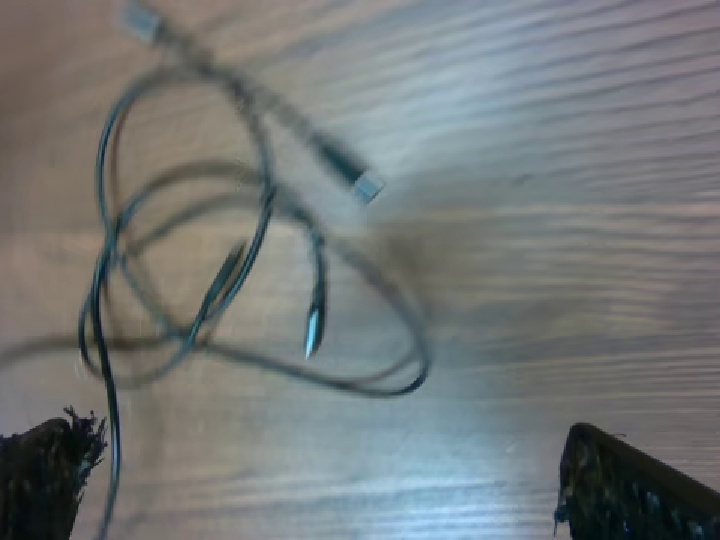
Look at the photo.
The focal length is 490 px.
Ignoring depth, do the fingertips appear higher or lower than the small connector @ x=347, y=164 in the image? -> lower
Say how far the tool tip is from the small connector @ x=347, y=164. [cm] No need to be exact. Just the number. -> 21
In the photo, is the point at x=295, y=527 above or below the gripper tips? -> below
